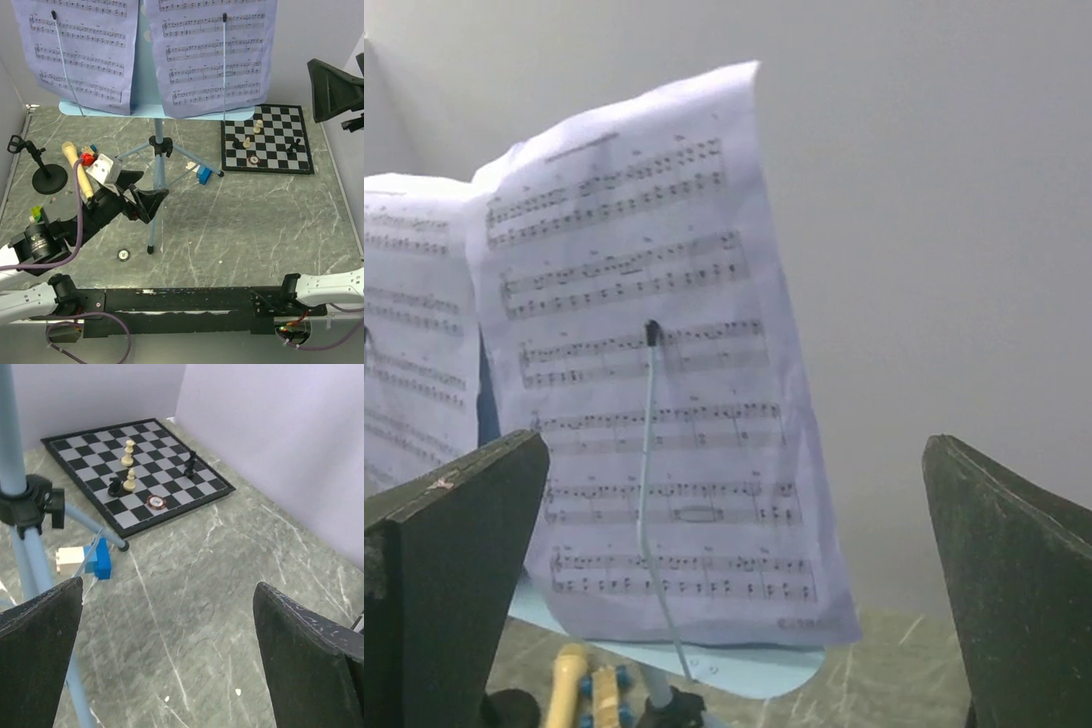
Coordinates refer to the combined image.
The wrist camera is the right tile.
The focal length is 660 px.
The separation between the fingertips and the pages at [668, 425] measures 0.204 meters.
